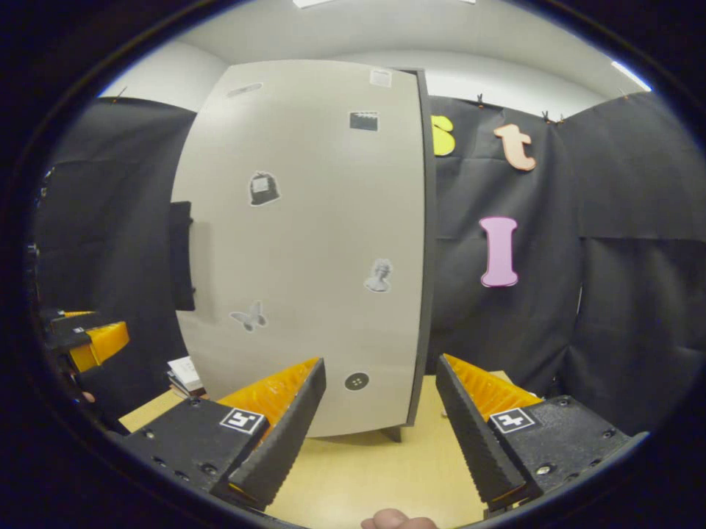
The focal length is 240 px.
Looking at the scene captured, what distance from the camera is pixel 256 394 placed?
9.7 cm

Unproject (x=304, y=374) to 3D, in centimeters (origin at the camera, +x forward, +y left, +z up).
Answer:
(12.9, 3.1, -7.6)

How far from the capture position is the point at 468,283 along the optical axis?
2.552ft

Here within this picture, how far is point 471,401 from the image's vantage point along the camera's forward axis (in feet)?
0.276

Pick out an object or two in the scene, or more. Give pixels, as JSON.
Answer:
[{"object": "handle", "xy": [181, 255]}, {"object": "door", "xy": [316, 242]}]

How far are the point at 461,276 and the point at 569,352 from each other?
2.278 ft

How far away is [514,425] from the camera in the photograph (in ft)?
0.175

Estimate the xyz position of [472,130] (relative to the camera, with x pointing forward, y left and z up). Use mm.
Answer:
(759, -490, 663)

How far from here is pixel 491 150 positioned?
0.745 meters

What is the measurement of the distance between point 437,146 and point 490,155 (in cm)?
23.1

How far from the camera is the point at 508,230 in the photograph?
742 mm

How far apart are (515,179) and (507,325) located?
0.670 metres

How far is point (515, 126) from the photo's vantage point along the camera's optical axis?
0.700 meters

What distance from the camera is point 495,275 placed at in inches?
29.70

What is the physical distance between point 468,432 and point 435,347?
81.3 cm
